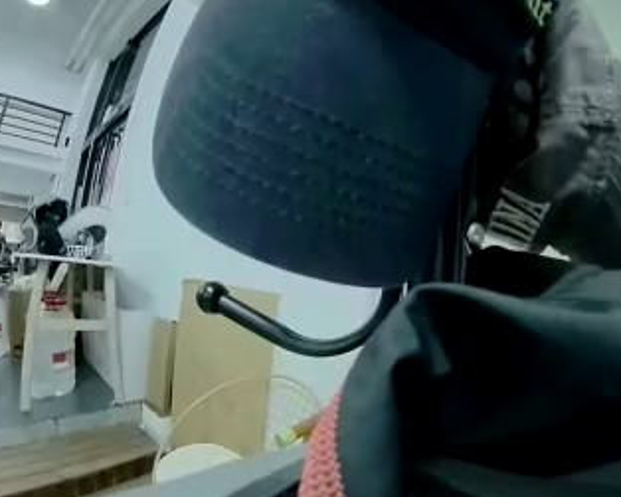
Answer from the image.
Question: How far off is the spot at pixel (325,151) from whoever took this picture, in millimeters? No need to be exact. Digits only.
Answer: 75

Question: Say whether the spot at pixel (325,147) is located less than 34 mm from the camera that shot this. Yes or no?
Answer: no

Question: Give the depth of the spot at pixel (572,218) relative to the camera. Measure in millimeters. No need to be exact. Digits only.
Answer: 111

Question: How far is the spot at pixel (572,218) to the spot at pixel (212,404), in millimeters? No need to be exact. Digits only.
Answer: 1347

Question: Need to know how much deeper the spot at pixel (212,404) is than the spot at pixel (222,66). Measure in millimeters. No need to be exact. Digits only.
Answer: 1064

